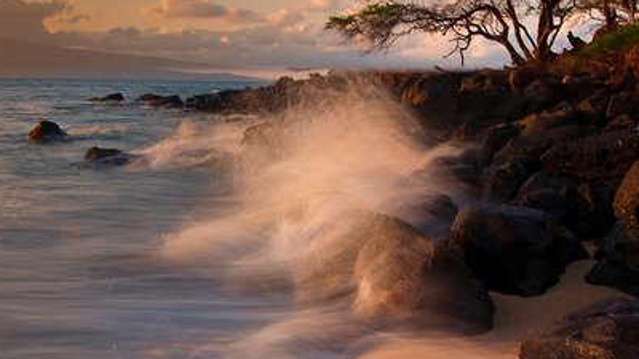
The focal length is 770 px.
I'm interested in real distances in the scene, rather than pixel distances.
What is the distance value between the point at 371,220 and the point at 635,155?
151 inches

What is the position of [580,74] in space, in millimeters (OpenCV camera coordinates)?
(7687, -3115, 24610)

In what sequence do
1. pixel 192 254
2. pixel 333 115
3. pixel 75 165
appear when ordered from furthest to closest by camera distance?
pixel 333 115, pixel 75 165, pixel 192 254

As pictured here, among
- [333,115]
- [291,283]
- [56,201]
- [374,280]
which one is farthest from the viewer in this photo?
[333,115]

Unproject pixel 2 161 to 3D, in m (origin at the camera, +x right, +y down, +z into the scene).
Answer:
(-7.40, -0.43, 17.37)

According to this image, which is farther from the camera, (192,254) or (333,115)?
(333,115)

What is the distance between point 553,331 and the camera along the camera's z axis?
4005 millimetres

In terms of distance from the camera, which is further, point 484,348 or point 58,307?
point 58,307

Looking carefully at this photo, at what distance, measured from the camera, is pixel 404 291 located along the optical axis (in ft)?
18.6

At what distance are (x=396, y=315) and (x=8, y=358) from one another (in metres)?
2.71

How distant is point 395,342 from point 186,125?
82.8 ft

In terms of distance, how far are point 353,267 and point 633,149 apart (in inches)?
166

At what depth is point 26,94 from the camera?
2633 inches

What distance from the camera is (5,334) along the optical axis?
17.9ft

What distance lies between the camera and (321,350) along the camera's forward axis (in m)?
5.30

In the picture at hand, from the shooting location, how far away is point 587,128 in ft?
38.9

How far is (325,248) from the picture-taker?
7.56 m

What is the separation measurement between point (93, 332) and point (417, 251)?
8.16 ft

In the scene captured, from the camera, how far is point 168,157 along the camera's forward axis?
1951 centimetres

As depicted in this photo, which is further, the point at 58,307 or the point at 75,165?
the point at 75,165

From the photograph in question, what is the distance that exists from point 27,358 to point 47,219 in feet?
19.4

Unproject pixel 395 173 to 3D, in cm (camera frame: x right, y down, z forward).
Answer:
(120, -10, 1287)

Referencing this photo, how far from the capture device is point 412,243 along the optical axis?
19.8ft
